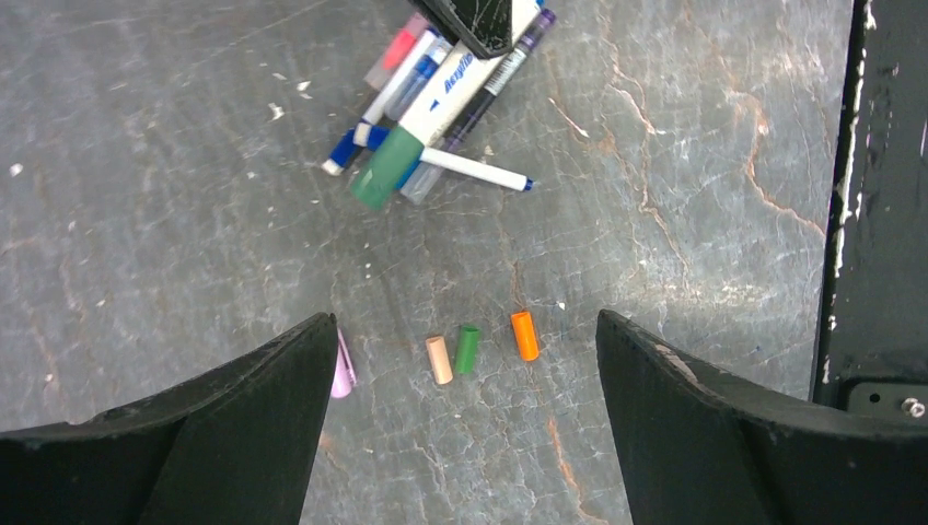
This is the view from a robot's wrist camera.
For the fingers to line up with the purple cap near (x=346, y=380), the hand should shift 3.2 in left.
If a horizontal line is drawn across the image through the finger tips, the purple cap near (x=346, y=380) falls below it.
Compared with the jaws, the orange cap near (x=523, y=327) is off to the right.
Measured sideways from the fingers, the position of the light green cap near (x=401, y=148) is 0.9 in left.
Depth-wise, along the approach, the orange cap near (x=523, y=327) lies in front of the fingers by 3.2 in.
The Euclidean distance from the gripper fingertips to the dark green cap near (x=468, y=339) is 6.4 in.
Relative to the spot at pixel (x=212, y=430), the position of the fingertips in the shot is higher.
